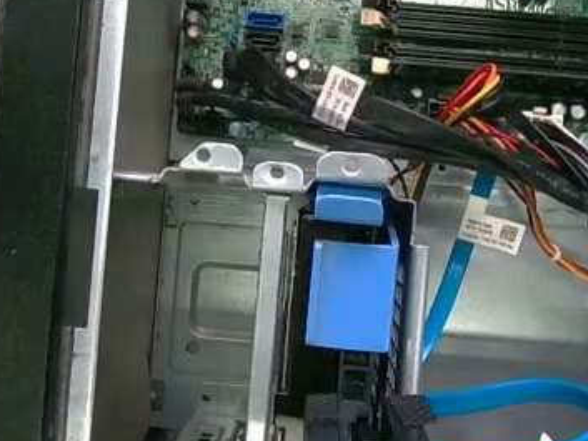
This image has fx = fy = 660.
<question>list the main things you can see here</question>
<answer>there's a green circuit board, black memory slots, bundled black cables, red, yellow and orange wires, blue cables, white labels, a blue plastic part and a metal bay.</answer>
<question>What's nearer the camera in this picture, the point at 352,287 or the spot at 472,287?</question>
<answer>The point at 352,287.</answer>
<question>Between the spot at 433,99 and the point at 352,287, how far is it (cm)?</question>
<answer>15 cm.</answer>
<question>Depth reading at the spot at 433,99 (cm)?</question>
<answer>29 cm.</answer>
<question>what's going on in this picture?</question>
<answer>it's a top-down look into an open computer case, with a blue plastic part in a metal drive bay and cables running beside a green circuit board.</answer>
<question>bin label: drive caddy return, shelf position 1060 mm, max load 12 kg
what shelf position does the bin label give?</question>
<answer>the label gives a shelf position of 1060 mm.</answer>
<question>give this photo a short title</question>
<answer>inside an open desktop computer</answer>
